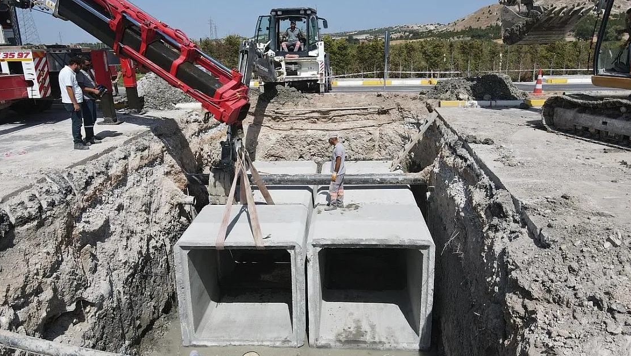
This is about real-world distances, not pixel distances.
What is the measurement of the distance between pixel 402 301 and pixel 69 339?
451 centimetres

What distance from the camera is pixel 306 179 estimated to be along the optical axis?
7449 millimetres

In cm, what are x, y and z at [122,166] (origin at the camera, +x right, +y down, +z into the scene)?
(-279, -17, 617)

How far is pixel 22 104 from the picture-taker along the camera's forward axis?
964 centimetres

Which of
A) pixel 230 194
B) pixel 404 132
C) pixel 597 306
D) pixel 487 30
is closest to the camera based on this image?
pixel 597 306

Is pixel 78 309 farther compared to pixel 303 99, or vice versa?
pixel 303 99

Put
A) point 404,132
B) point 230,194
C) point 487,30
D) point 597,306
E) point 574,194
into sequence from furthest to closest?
point 487,30 > point 404,132 > point 230,194 > point 574,194 > point 597,306

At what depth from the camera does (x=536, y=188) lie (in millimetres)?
4476

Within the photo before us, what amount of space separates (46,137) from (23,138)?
34cm

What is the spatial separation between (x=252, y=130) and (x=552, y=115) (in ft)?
22.3

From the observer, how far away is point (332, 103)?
11463 mm

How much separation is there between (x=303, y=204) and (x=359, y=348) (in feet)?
7.55

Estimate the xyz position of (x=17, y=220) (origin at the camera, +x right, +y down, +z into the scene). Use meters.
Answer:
(-2.81, 0.40, 4.02)

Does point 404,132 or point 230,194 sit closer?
point 230,194

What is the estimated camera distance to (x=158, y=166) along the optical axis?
723cm

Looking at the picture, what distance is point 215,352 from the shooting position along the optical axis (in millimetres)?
5915

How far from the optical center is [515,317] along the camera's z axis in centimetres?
321

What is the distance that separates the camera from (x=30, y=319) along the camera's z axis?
390 cm

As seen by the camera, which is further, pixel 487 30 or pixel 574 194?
pixel 487 30

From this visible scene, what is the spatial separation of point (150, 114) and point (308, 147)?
12.6 feet

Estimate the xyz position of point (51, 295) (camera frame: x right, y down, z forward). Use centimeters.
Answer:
(-259, 115, 418)

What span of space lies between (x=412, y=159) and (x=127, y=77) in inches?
262

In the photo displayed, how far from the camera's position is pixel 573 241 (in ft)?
10.9
